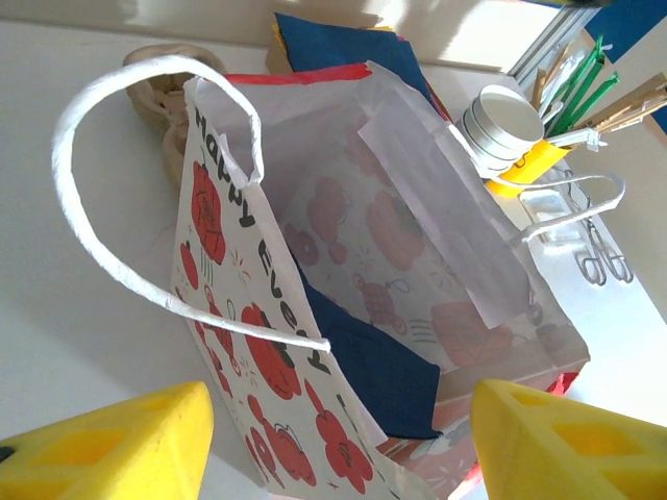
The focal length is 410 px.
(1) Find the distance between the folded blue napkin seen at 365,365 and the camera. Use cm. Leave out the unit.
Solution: 26.2
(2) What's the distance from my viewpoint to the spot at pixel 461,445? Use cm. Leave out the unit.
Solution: 19.3
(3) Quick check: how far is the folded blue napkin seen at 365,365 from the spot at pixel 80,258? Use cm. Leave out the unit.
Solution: 29.3
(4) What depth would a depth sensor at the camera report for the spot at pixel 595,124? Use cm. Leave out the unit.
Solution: 54.6
